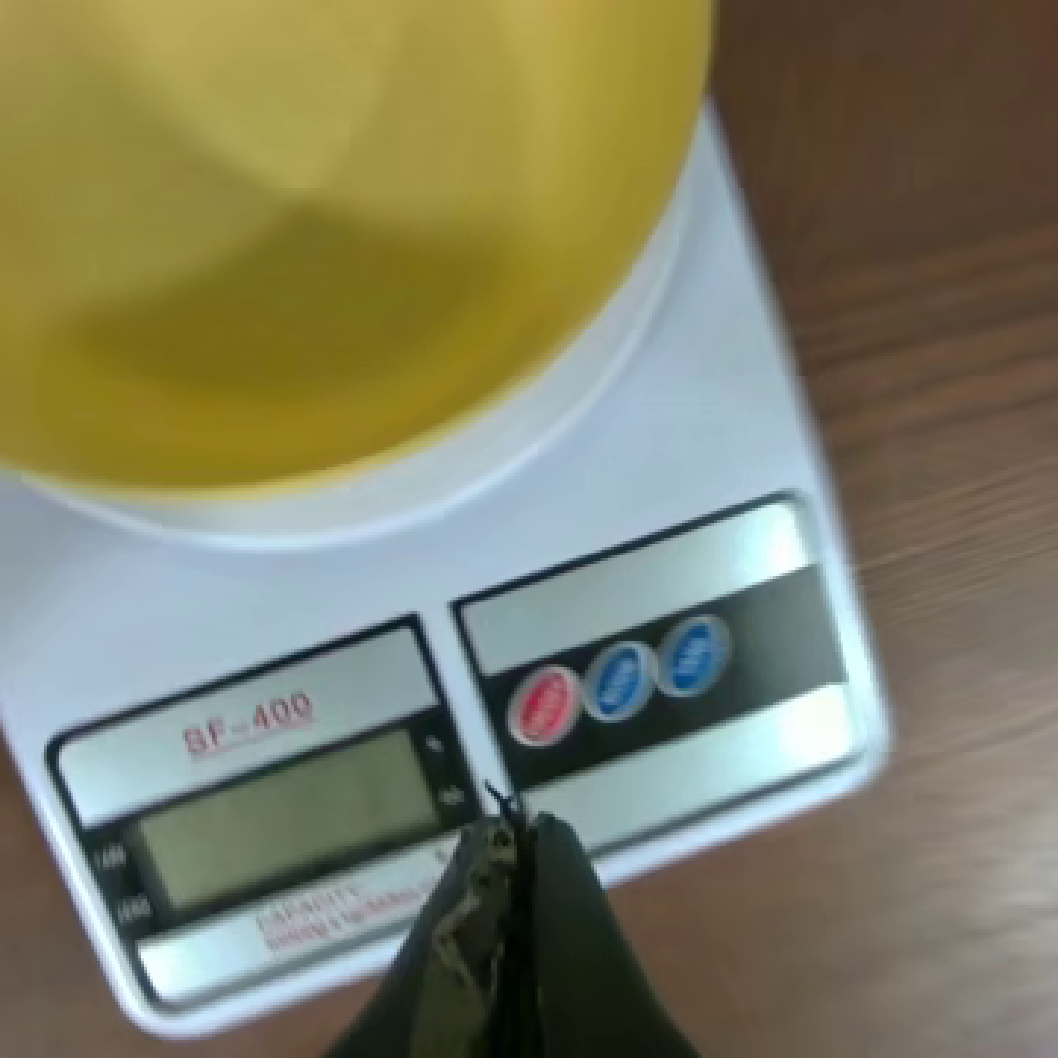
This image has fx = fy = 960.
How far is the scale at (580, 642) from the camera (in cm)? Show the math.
Physical span ~ 15.3 cm
Edges: (13, 749), (814, 442)
Apparent span = sqrt((814 - 13)**2 + (749 - 442)**2) = 858 px
Distance = focal length * physical span / apparent span = 960 * 15.3 / 858 = 17.1 cm
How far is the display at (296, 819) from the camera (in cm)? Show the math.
Physical span ~ 5.0 cm
Edges: (153, 867), (420, 778)
Apparent span = sqrt((420 - 153)**2 + (867 - 778)**2) = 281 px
Distance = focal length * physical span / apparent span = 960 * 5.0 / 281 = 17.1 cm
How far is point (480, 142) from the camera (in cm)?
15.1
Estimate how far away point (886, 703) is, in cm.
20.3
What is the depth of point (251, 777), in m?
0.169
